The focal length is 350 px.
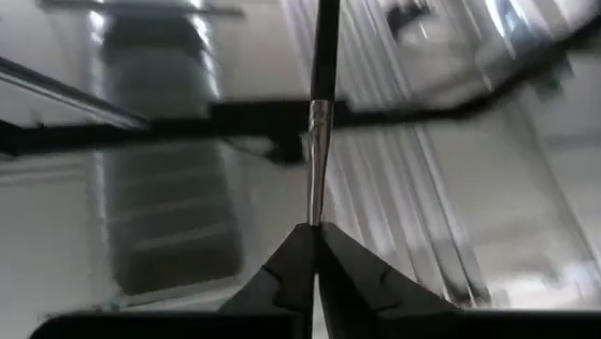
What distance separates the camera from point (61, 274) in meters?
0.824

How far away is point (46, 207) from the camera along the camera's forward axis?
2.794 feet

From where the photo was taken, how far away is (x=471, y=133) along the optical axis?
137.4 cm

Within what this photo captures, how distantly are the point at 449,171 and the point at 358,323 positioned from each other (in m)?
1.365

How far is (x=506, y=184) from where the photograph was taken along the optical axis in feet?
4.450

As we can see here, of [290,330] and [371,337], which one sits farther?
[371,337]

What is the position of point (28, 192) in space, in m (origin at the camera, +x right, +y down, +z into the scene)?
(-0.691, 0.057, 0.848)

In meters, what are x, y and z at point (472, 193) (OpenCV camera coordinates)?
(0.640, 0.089, 1.316)

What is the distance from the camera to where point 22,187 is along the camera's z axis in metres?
0.845

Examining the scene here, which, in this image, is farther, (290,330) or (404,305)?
(404,305)

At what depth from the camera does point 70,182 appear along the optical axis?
87.8 centimetres

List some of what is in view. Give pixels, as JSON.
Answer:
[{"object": "thin paintbrush", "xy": [319, 88]}]

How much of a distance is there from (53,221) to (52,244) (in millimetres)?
59

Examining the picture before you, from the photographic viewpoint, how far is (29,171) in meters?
0.856

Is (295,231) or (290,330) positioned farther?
(295,231)

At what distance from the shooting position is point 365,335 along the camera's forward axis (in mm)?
63

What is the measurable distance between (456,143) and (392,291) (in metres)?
1.415
